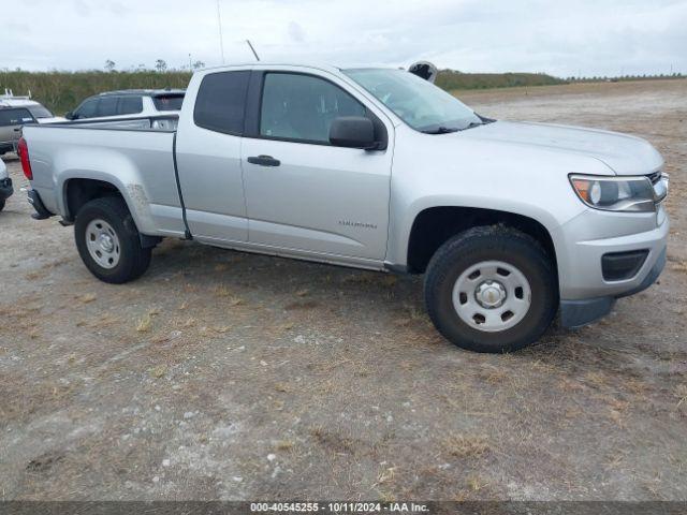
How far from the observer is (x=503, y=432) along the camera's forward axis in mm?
3104

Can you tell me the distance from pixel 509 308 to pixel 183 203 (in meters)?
2.60

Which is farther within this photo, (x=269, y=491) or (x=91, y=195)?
(x=91, y=195)

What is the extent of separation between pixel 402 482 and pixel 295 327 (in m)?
1.86

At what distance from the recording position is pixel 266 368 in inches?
152

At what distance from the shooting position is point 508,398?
11.2 feet

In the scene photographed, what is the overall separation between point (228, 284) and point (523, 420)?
9.83ft

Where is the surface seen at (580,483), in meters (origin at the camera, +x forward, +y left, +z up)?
(2.73, -1.04, -0.99)

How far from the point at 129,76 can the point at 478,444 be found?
37.2m

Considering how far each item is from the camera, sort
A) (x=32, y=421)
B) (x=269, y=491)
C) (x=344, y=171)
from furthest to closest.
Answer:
(x=344, y=171), (x=32, y=421), (x=269, y=491)

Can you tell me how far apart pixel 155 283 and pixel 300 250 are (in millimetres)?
1772

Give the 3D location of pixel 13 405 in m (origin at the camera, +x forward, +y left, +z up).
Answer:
(3.54, 1.88, -0.84)

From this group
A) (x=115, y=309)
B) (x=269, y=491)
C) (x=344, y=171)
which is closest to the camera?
(x=269, y=491)

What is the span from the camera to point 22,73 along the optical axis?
32.7m

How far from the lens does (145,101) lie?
12219mm

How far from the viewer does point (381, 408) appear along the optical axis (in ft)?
11.0

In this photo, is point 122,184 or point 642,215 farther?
point 122,184

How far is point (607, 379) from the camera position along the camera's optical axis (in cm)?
357

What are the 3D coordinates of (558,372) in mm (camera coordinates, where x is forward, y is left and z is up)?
(3664, -1267, -679)

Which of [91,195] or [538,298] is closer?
[538,298]

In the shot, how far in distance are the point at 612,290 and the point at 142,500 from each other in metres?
2.70

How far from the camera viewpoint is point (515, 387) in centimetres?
351

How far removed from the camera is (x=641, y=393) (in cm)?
341
